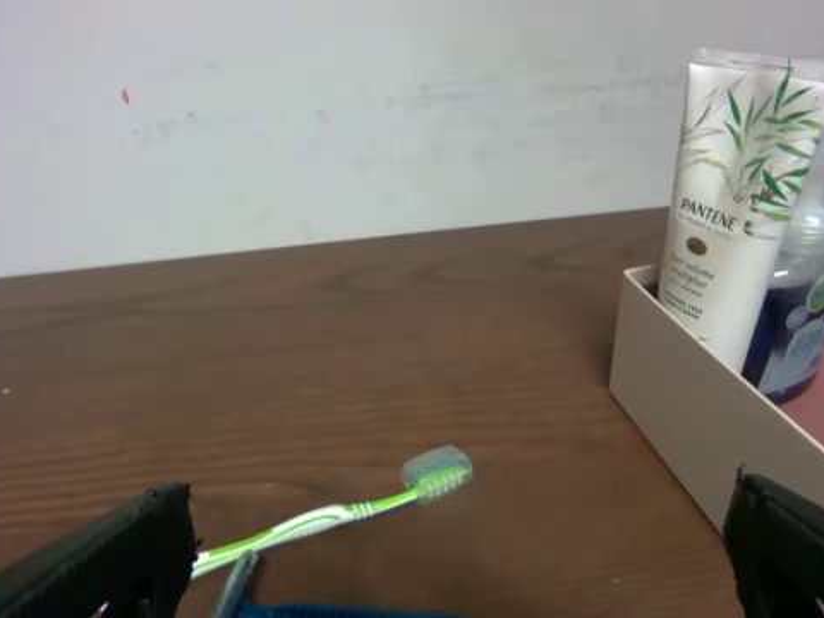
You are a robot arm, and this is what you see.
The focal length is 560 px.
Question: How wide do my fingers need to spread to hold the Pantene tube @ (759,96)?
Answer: 5.4 cm

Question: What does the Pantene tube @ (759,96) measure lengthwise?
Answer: 12.9 cm

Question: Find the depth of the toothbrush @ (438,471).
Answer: 31.8 cm

